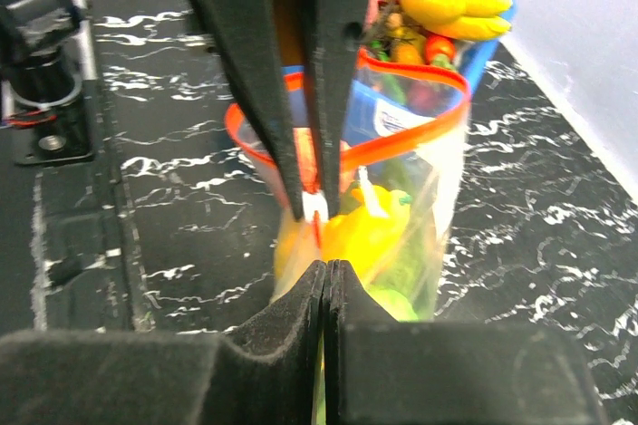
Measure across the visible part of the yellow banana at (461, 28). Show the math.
Real span ≈ 10.6 cm
Edge pixels: (426, 28), (510, 28)
Apparent span = 510 - 426 = 84 px
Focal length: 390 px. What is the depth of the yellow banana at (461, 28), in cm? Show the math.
Depth = focal length × real span / apparent span = 390 × 10.6 / 84 = 49.2 cm
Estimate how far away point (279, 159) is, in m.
0.16
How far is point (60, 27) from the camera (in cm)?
35.9
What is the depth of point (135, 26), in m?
0.54
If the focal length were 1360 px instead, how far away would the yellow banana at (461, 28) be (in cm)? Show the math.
Depth = focal length × real span / apparent span = 1360 × 10.6 / 84 = 171.6 cm
